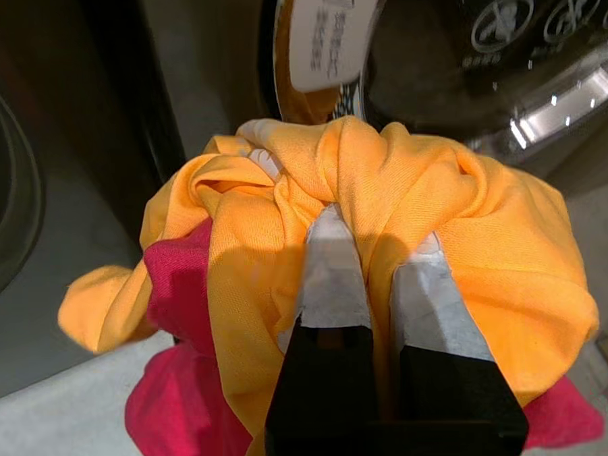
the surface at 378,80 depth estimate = 36.3 centimeters
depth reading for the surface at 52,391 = 72.2 centimeters
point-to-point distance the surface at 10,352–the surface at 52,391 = 16.1 centimeters
